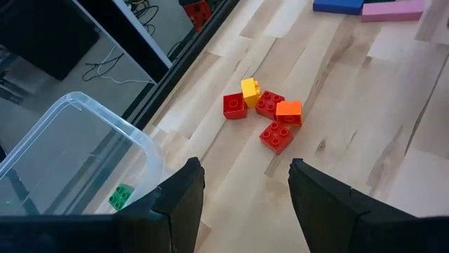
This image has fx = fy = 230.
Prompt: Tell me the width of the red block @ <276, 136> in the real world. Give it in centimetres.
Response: 3.4cm

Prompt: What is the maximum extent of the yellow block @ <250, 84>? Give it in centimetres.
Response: 4.1cm

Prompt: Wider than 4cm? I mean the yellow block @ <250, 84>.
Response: No

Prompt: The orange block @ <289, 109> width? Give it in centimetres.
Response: 3.1cm

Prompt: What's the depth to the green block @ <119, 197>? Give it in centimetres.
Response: 33.1cm

